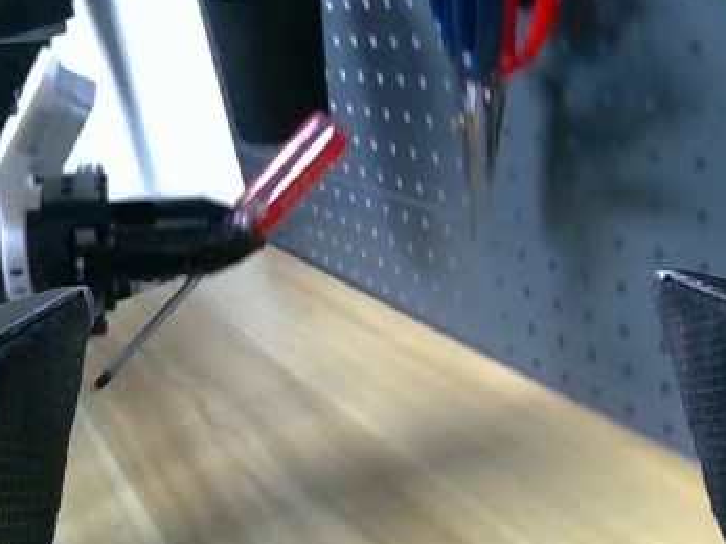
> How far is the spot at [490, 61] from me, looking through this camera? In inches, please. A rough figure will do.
approx. 14 inches
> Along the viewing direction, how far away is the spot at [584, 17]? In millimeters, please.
approx. 367 millimeters
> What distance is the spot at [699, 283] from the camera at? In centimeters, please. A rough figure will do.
approx. 10 centimeters
